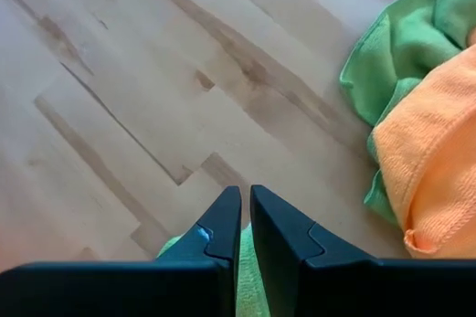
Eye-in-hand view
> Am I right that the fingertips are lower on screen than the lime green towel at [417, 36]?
yes
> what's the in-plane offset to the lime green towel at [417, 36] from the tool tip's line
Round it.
16cm to the right / 6cm up
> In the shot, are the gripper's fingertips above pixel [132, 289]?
yes
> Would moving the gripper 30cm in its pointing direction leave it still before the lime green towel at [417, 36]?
no
